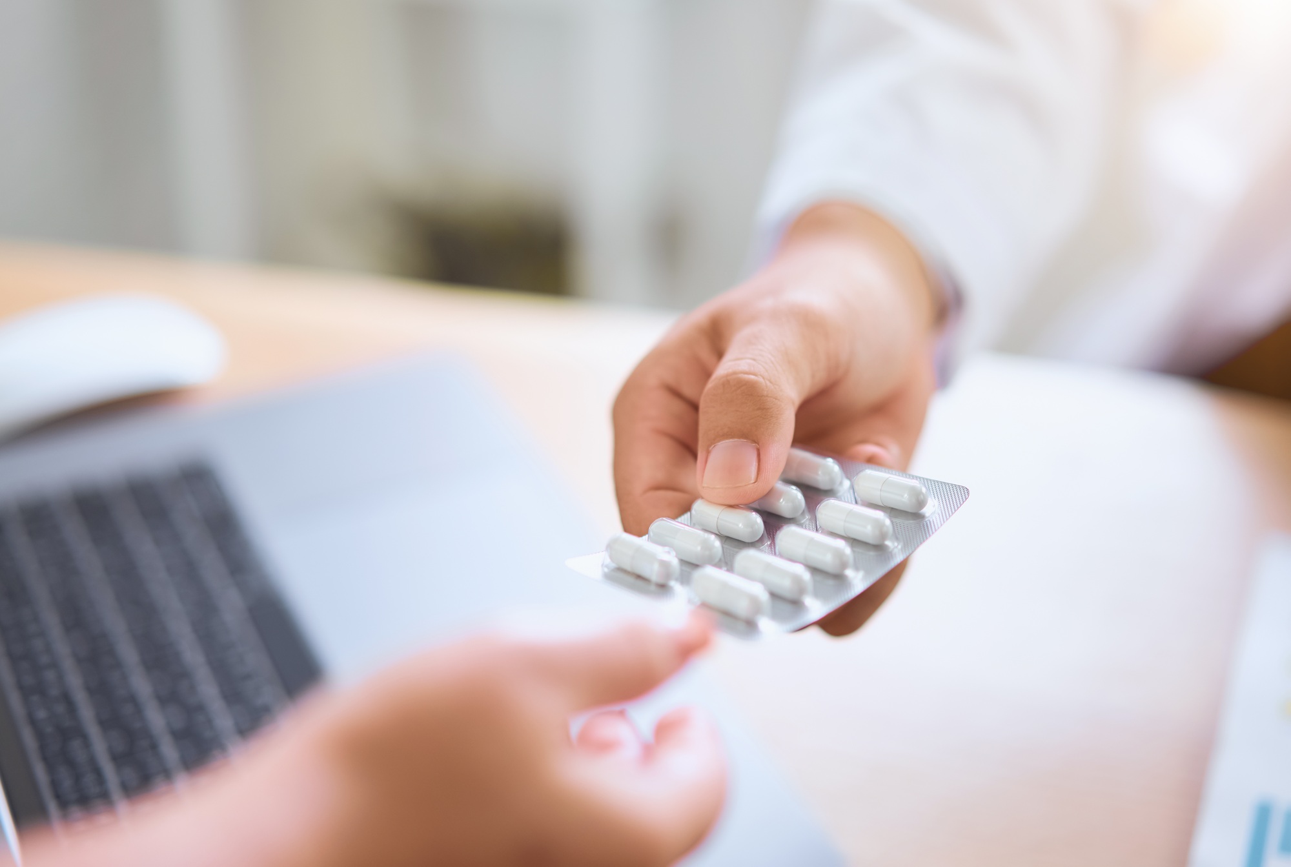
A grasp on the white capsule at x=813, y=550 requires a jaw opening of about 8 millimetres.
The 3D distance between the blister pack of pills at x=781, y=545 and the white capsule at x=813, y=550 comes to 9 millimetres.
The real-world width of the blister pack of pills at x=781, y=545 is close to 44 millimetres.
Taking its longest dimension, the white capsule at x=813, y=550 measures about 19 millimetres.
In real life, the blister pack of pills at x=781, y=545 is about 101 millimetres long.
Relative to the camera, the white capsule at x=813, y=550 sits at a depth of 396 millimetres.
